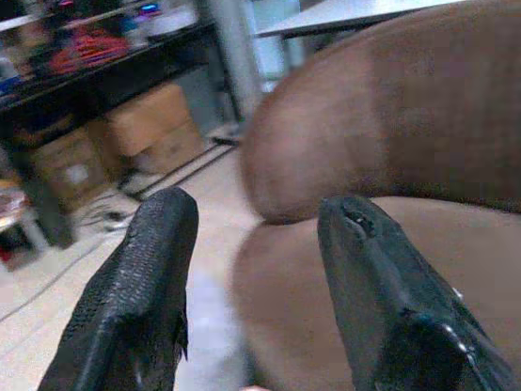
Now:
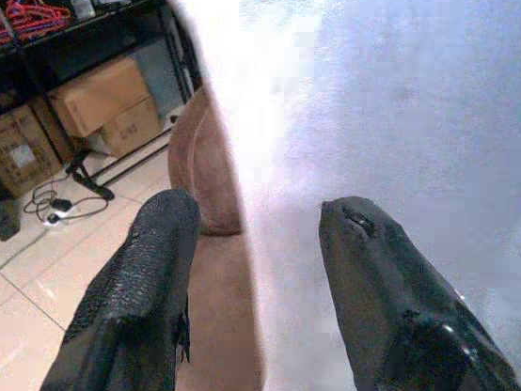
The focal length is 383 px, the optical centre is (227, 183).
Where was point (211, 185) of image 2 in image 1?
[270, 180]
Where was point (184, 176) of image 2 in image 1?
[246, 172]
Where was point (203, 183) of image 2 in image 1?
[263, 178]
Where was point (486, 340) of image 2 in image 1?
on the gripper
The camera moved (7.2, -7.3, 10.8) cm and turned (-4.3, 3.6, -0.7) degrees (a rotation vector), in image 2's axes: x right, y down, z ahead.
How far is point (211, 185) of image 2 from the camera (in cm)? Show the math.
Same point in image 1: (270, 180)
Lens distortion: small
Without the rotation = (270, 180) rotated by (4.3, -3.6, 0.7) degrees = (246, 152)
Parallax in x = 246 − 211 = 35 px
Pixels from centre = 246 − 227 = 19 px
Depth = (focal length × move right − pixels from centre × move ahead) / parallax = (383 × 7.2 − 19 × 10.8) / 35 = (2757.6 − 205.2) / 35 = 2552.4 / 35 = 72.9 cm
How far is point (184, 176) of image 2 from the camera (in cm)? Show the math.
Same point in image 1: (246, 172)
Lens distortion: small
Without the rotation = (246, 172) rotated by (4.3, -3.6, 0.7) degrees = (222, 143)
Parallax in x = 222 − 184 = 38 px
Pixels from centre = 222 − 227 = -5 px
Depth = (focal length × move right − pixels from centre × move ahead) / parallax = (383 × 7.2 − (-5) × 10.8) / 38 = (2757.6 − (-54)) / 38 = 2811.6 / 38 = 74.0 cm
